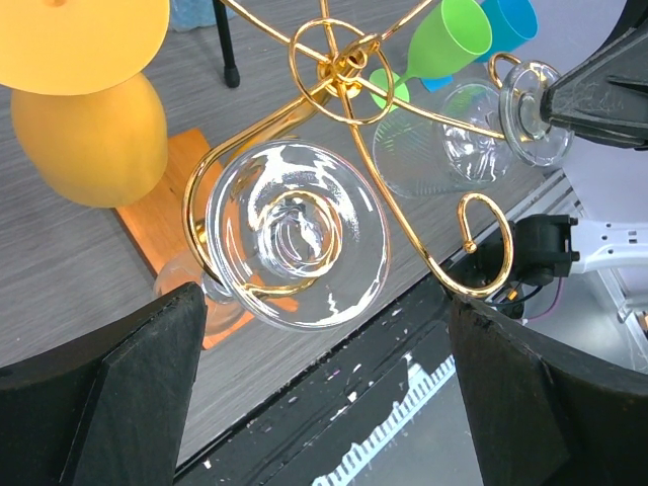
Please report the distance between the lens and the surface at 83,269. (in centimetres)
42.5 centimetres
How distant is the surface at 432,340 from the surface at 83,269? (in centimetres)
43.0 centimetres
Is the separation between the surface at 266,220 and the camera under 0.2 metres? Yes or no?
Yes
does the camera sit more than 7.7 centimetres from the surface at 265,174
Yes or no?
Yes
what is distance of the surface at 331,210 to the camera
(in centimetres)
14.7 centimetres
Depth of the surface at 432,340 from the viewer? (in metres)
0.594 metres
